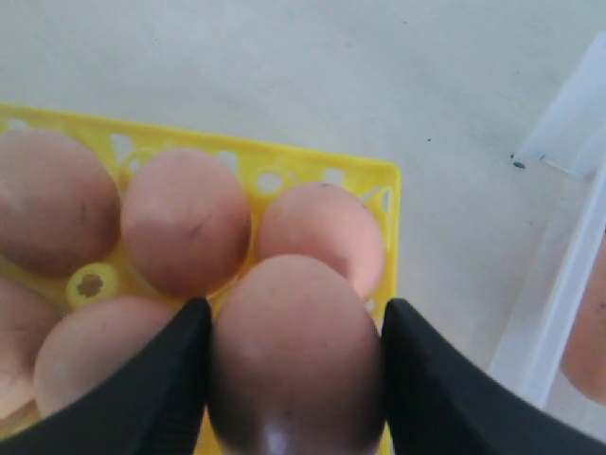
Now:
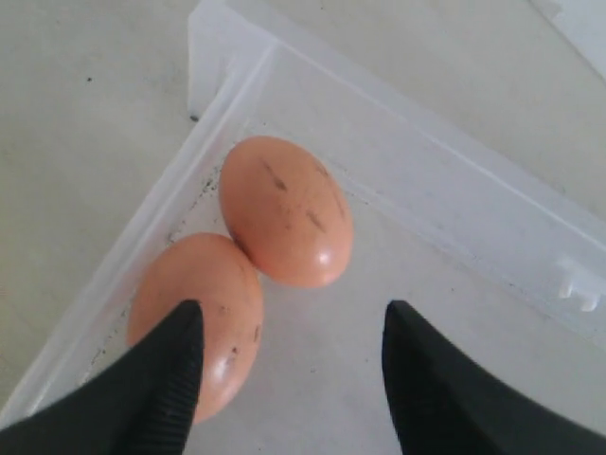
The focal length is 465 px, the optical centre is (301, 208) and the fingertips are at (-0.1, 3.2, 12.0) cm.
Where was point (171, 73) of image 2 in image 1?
[490, 133]
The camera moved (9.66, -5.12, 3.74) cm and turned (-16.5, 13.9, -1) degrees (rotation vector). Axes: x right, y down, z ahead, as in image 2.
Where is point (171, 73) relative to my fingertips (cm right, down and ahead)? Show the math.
Match in image 1: (490, 133)
Lens distortion: small
Corrected for the turn = (490, 133) rotated by (16.5, -13.9, 1) degrees = (381, -3)
Shift in x = 381 - 171 = 210 px
Pixels from centre = 381 - 301 = 80 px
Depth = (focal length * move right - pixels from centre * move ahead) / shift = (465 * 9.66 - 80 * 3.74) / 210 = (4491.9 - 299.2) / 210 = 4192.7 / 210 = 20.0 cm
Right of the camera = (x - centre x) * depth / focal length = (171 - 301) * 20.0 / 465 = -5.6 cm
Down from the camera = (y - centre y) * depth / focal length = (73 - 208) * 20.0 / 465 = -5.8 cm
From the fingertips = (right, down, depth) - fingertips = (-5.6, -5.8, 20.0) - (-0.1, 3.2, 12.0) = (-5.5, -9.0, 8.0) cm
Would the fingertips close on that exact spot? no
